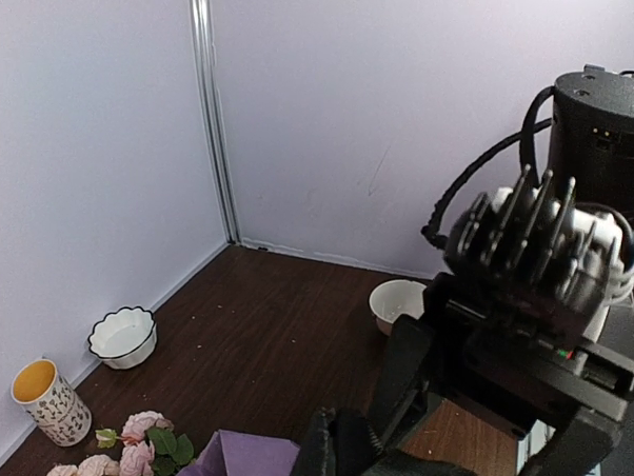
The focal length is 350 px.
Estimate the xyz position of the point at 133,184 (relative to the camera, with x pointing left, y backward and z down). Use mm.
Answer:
(374, -652, -109)

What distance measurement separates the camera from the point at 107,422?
0.45 metres

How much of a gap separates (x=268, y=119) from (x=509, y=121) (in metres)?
0.52

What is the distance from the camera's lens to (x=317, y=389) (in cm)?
50.2

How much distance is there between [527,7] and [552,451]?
2.178ft

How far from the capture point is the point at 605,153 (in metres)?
0.11

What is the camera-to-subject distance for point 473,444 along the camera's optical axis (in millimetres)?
384

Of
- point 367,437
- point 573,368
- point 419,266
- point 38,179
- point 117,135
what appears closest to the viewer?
point 367,437

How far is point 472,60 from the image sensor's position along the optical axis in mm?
545

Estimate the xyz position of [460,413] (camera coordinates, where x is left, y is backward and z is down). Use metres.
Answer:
(-0.202, -0.431, 0.248)

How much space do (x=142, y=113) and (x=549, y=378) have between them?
76.2cm

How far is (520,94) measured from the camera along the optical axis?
0.53m

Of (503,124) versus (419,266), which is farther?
(419,266)

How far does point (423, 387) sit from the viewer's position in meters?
0.14

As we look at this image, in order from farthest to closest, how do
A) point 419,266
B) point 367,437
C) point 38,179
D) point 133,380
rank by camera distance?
1. point 419,266
2. point 133,380
3. point 38,179
4. point 367,437

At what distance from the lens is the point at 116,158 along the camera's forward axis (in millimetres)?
602

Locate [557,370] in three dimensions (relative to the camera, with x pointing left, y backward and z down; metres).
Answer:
(-0.085, -0.100, 0.047)

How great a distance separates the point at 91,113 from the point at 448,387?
2.222ft

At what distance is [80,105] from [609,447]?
0.74 meters

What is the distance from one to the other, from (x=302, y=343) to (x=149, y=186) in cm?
45.1

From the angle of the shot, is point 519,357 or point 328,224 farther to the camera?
point 328,224

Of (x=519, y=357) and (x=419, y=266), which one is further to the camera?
(x=419, y=266)

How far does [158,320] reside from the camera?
66.4 cm
